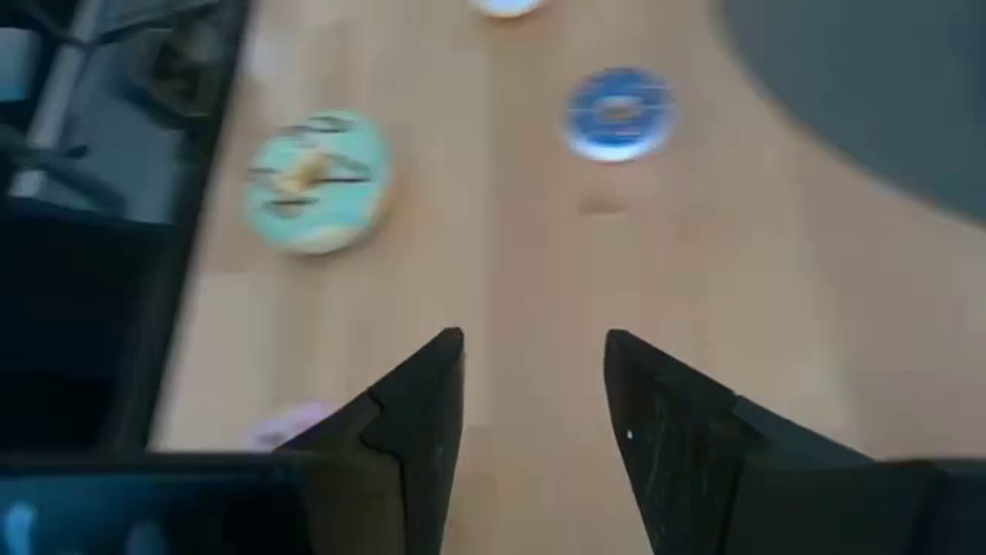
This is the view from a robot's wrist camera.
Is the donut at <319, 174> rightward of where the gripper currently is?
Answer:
no
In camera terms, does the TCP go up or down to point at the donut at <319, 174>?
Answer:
up
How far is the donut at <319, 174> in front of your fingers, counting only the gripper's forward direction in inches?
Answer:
6.2 inches
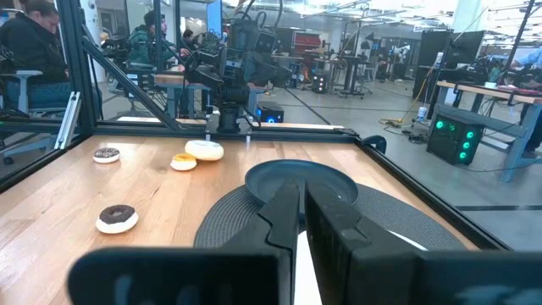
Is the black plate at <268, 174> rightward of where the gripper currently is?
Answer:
no
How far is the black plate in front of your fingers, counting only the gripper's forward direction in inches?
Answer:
14.5 inches
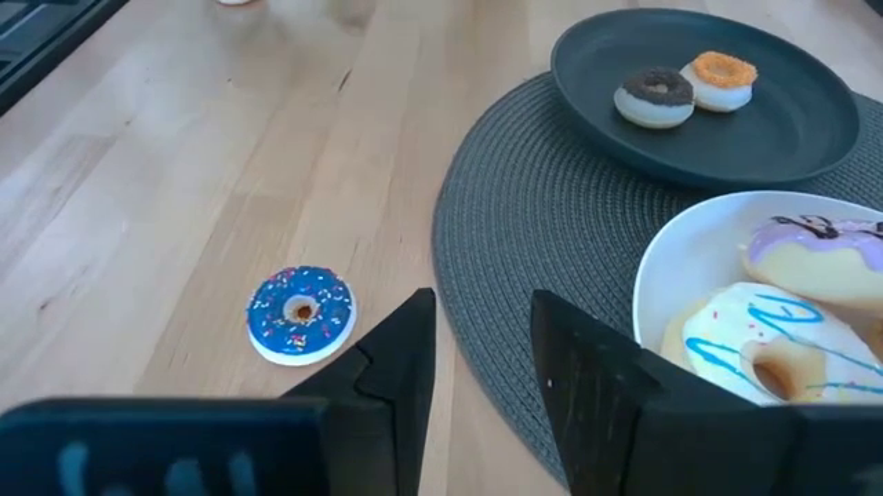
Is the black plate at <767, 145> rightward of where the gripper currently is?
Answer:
yes
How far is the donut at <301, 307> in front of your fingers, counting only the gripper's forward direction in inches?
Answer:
3.3 inches
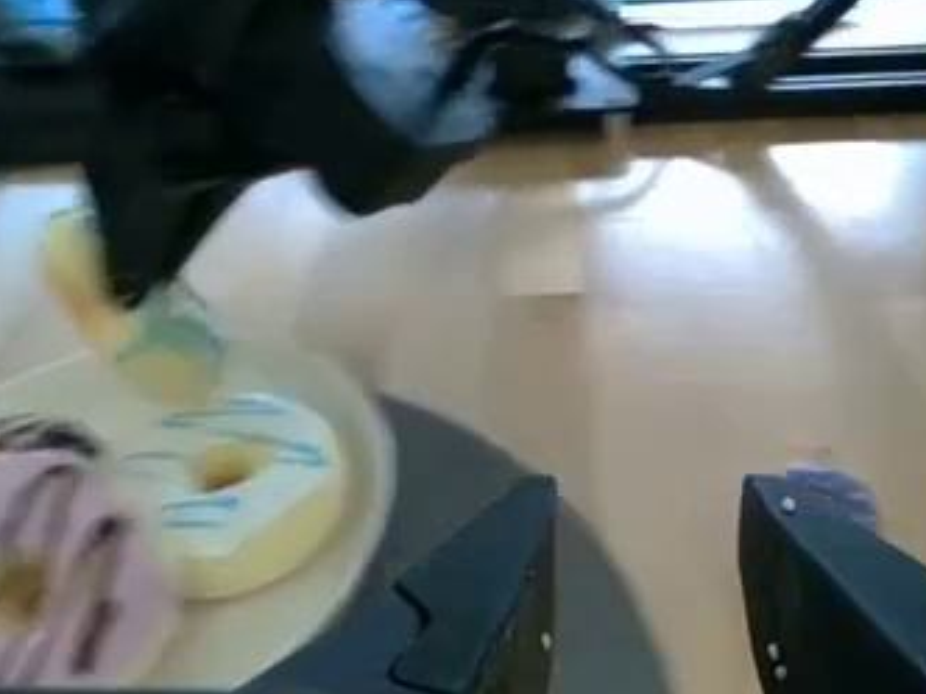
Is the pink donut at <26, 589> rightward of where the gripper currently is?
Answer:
no
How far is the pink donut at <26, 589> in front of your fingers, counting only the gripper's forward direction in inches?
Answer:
4.9 inches
